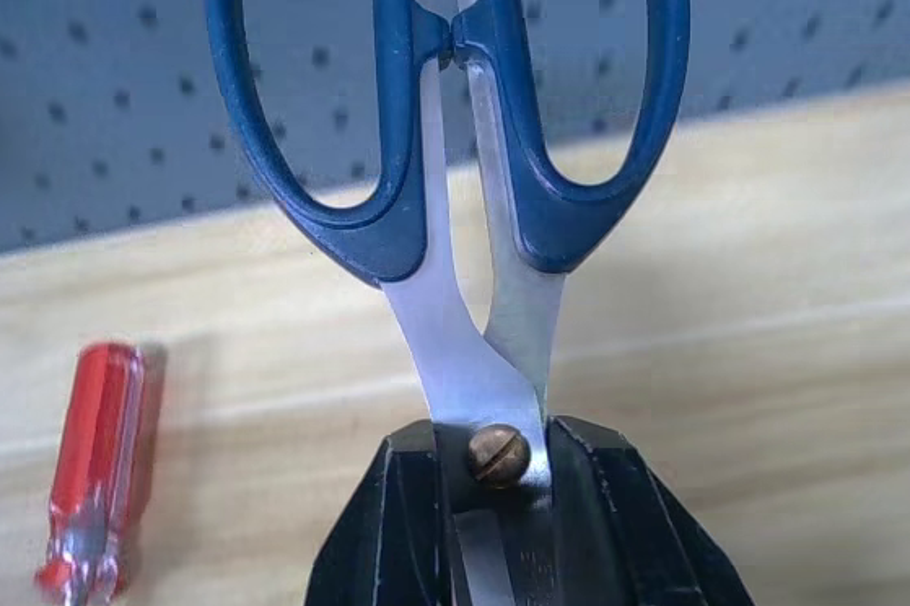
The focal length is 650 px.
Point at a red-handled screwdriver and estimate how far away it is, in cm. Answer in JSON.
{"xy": [101, 487], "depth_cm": 19.7}
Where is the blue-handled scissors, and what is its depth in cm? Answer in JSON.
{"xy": [484, 382], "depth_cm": 9.8}
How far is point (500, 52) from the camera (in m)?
0.100
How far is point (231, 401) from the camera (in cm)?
21.5
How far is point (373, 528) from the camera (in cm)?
7.4
